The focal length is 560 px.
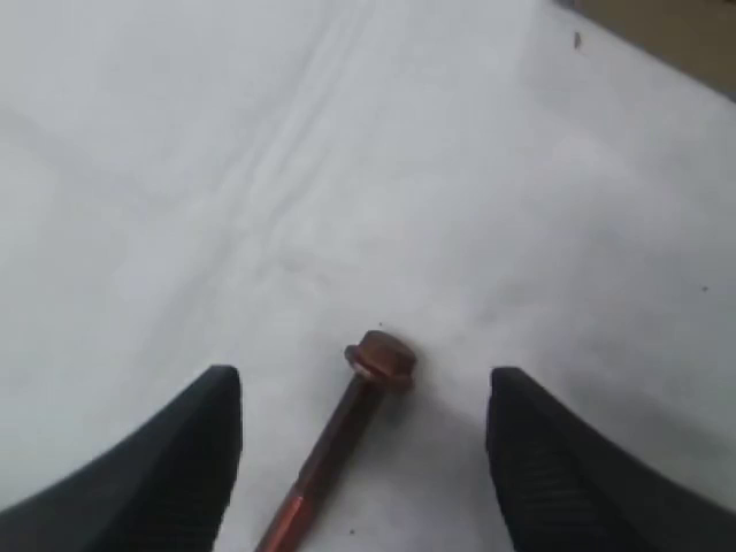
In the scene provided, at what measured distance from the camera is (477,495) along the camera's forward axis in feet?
0.500

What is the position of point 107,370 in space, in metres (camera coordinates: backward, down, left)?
(-0.181, 0.038, 0.084)

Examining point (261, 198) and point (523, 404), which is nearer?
point (523, 404)

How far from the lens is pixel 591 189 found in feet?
0.506

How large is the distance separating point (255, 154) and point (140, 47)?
57 millimetres

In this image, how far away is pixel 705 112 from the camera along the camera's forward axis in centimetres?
14.9

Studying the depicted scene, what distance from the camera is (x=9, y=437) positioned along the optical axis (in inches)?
7.31

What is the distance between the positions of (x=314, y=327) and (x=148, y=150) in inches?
3.20

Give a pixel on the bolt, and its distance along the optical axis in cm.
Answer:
(334,443), 15.5 cm

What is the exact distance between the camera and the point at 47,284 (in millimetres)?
189

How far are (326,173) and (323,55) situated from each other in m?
0.037

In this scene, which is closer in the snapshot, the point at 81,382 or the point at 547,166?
the point at 547,166

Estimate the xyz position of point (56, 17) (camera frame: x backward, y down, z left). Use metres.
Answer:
(-0.200, -0.082, 0.110)

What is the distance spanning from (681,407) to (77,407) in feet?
0.579

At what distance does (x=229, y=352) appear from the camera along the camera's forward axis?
0.564 feet

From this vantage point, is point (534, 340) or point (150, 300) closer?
point (534, 340)

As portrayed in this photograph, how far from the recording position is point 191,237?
0.179 metres

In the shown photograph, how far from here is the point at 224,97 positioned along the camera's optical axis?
18.2 centimetres
